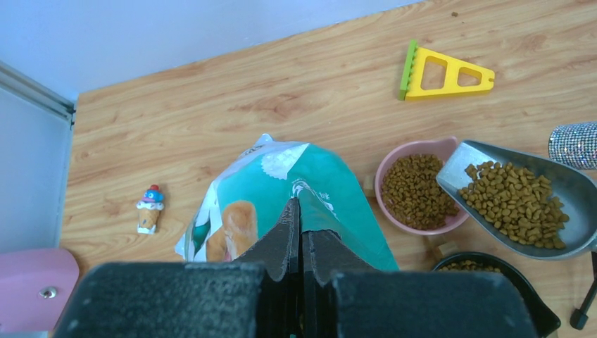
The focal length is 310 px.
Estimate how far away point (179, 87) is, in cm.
59.2
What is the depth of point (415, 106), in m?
0.486
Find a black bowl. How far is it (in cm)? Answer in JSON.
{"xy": [545, 320], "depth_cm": 31.4}
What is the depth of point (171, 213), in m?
0.509
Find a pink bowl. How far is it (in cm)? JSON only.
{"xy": [442, 147], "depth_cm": 40.7}
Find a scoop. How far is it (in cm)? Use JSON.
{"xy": [573, 184], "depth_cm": 23.9}
